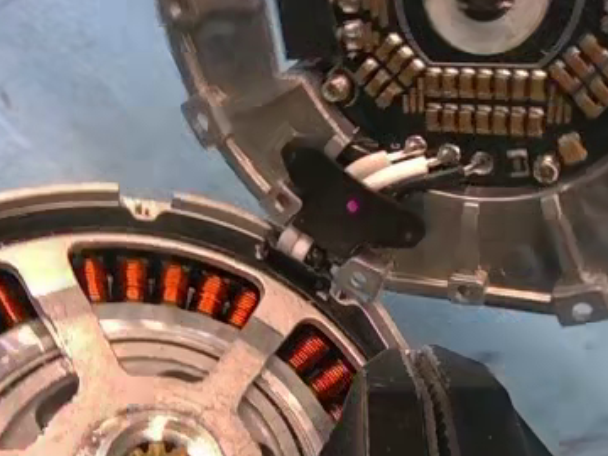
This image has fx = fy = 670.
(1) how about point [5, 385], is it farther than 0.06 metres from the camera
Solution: yes
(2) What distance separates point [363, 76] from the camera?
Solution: 0.093 metres
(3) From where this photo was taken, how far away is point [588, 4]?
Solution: 0.080 metres
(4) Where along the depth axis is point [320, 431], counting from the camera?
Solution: 0.095 metres
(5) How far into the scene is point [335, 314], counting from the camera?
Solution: 0.107 metres
